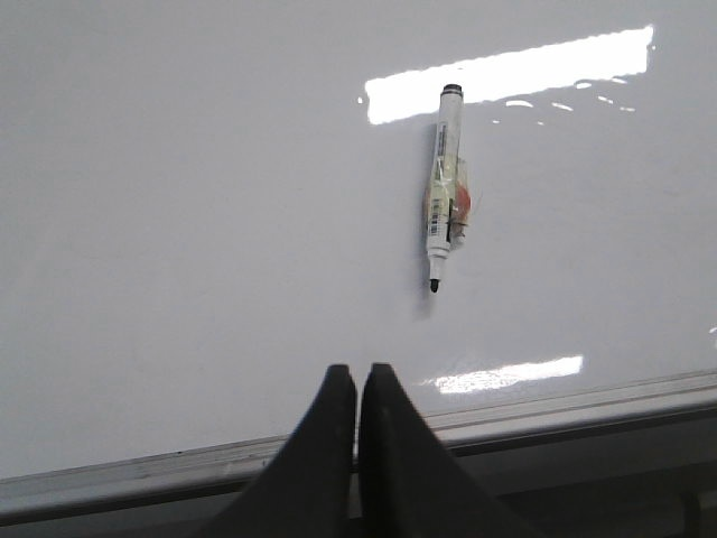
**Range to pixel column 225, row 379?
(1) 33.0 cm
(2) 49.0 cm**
(1) 33.0 cm

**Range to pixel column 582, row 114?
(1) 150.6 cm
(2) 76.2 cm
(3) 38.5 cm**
(3) 38.5 cm

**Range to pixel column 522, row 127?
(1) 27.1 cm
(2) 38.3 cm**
(2) 38.3 cm

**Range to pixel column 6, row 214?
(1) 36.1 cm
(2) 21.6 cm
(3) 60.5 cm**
(1) 36.1 cm

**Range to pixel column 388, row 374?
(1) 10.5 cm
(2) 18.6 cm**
(1) 10.5 cm

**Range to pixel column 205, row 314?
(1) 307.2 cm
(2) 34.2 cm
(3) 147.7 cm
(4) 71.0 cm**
(2) 34.2 cm

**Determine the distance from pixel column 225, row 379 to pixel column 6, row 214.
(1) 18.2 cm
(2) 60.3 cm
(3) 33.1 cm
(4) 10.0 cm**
(1) 18.2 cm

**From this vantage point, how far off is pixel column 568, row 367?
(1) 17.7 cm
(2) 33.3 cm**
(2) 33.3 cm

